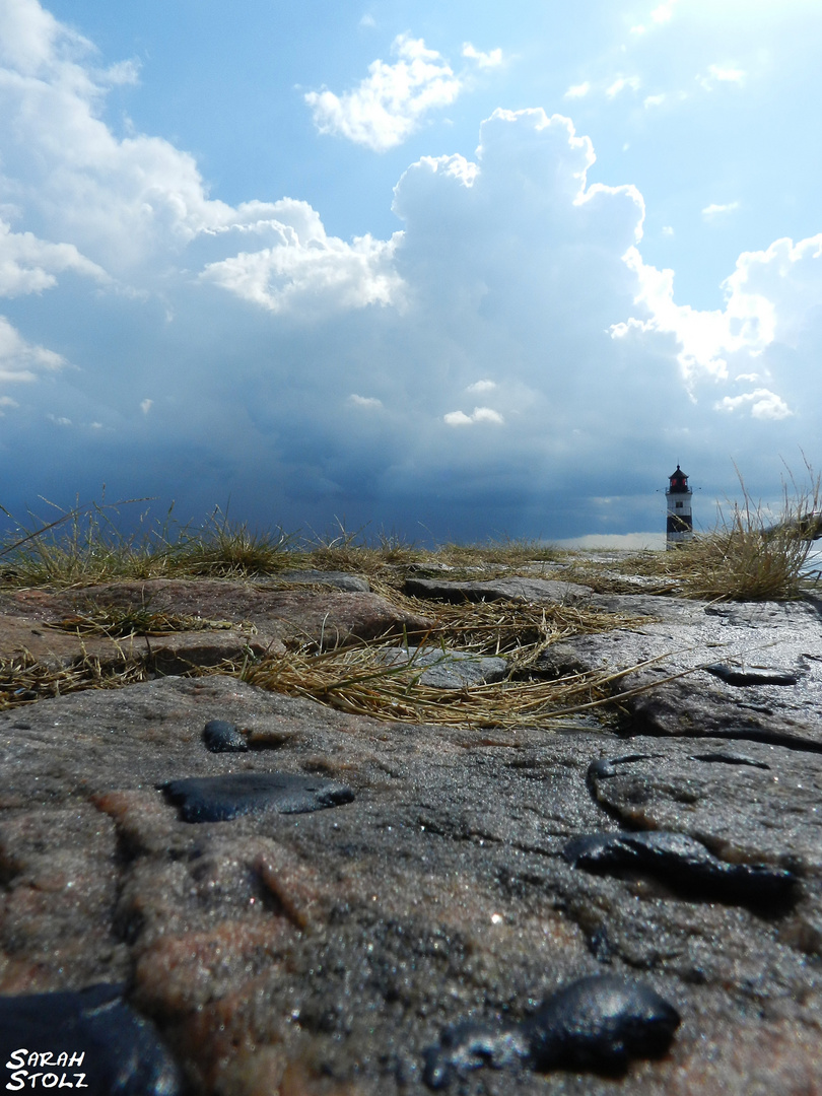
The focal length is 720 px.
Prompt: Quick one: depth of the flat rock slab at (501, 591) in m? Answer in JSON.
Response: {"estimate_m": 1.31}

